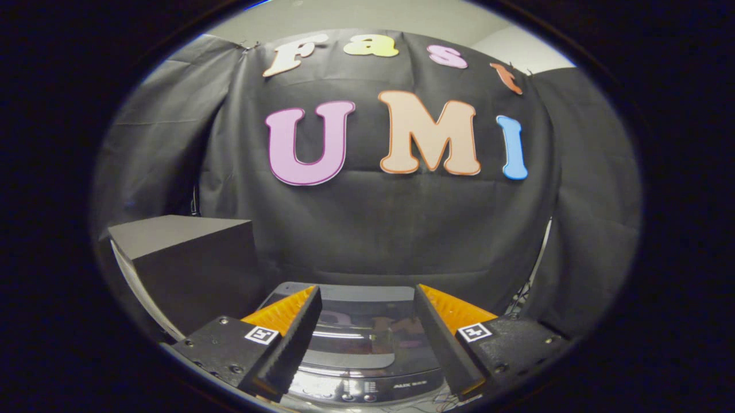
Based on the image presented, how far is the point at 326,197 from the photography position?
0.33 m

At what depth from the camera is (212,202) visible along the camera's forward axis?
0.32 metres

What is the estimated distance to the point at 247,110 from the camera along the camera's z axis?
0.976 feet

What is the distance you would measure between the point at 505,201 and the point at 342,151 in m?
0.35

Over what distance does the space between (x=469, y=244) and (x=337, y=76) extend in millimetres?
493

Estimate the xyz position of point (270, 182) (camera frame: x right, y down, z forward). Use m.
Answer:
(-0.199, -0.070, 0.324)

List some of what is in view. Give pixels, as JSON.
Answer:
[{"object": "dark box-shaped block", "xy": [184, 258]}, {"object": "top-loading washing machine", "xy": [367, 367]}, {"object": "control strip", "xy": [367, 393]}]

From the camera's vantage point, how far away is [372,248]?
1.103 feet

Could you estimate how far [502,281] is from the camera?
36.4 cm

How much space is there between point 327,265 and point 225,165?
33.7 centimetres

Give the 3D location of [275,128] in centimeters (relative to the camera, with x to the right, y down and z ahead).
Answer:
(-19.7, -19.8, 30.7)

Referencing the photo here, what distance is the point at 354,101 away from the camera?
30.1cm

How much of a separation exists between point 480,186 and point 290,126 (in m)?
0.40

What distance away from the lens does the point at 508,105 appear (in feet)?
0.97

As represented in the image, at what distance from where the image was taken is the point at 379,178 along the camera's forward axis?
1.048 feet
